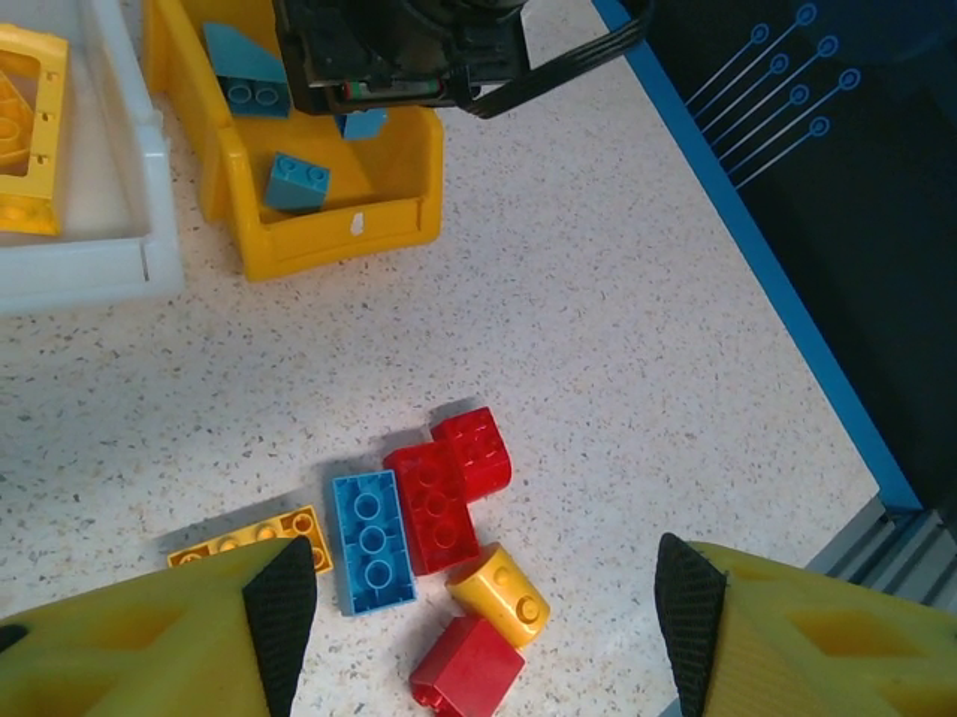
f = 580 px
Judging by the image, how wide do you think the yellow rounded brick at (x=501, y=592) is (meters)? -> 0.030 meters
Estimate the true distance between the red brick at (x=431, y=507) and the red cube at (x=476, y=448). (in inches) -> 1.7 inches
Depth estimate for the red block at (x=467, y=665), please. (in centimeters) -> 26.6 centimeters
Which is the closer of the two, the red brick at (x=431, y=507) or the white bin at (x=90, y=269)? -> the white bin
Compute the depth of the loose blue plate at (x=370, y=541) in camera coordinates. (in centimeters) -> 28.1 centimeters
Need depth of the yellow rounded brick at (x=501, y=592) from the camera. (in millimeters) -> 289 millimeters
